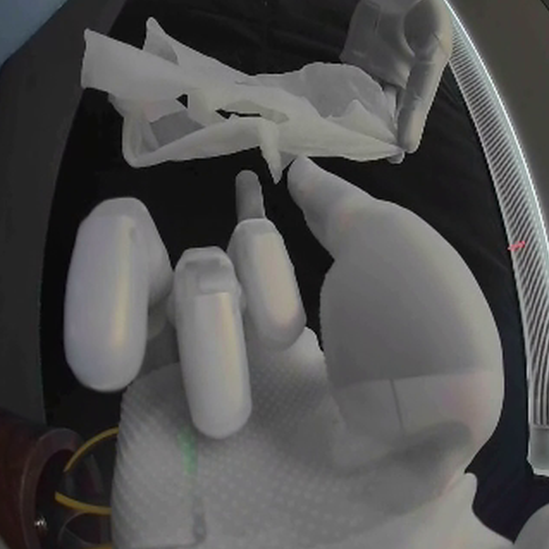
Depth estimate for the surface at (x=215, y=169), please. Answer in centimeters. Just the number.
52.0

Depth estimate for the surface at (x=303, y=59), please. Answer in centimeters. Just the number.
62.7

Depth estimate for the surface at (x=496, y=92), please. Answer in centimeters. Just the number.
72.6

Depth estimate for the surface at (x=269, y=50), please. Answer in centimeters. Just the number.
59.3

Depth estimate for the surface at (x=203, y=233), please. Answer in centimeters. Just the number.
50.4

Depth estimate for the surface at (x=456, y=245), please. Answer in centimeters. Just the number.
75.9

